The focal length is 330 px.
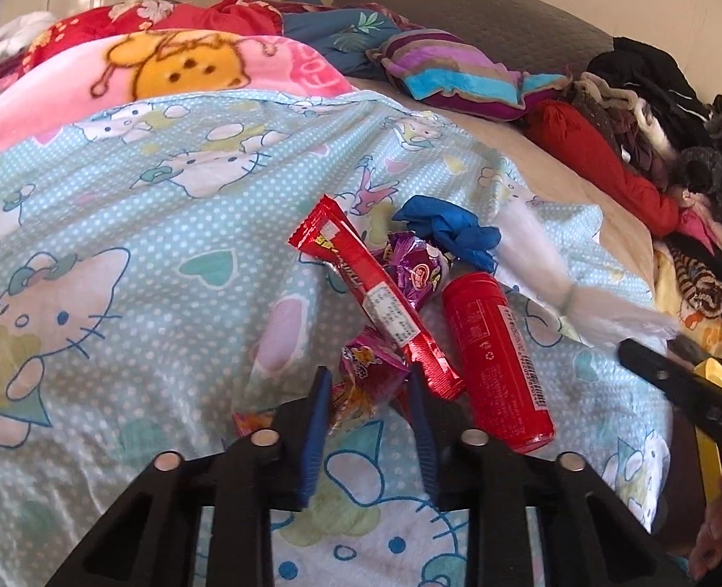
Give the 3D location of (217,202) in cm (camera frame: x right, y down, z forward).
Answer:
(-8.8, -5.5, 17.9)

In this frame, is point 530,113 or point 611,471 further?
point 530,113

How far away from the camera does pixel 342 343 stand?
0.14 m

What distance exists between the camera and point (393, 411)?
0.13 metres

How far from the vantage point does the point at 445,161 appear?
313mm

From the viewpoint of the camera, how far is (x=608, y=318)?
15.4 cm

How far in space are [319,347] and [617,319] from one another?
0.17 meters

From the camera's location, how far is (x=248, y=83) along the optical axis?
13.48 inches

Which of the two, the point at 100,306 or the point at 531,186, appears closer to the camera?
the point at 100,306

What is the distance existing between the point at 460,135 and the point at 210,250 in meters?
0.46

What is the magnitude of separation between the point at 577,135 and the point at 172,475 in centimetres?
88.3

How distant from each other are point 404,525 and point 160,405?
10.4 centimetres

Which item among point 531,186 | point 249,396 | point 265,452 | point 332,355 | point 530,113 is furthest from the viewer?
point 530,113

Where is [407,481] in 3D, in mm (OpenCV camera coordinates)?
(18, 73, 111)

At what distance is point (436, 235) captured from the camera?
0.18m

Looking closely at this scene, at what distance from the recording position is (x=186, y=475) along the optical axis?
6.3 cm

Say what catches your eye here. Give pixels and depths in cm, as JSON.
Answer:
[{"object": "crumpled blue glove", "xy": [450, 231], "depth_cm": 18.6}, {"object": "long red foil wrapper", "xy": [376, 297], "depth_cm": 13.7}, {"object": "crumpled pink-and-orange foil snack wrapper", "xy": [366, 381], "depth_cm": 11.7}, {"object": "light-blue cartoon-cat print blanket", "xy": [102, 238], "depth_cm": 14.3}, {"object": "red cylindrical tube", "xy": [495, 355], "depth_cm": 13.4}, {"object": "purple foil candy wrapper", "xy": [416, 276], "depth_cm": 16.3}]

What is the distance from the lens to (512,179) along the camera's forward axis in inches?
14.07
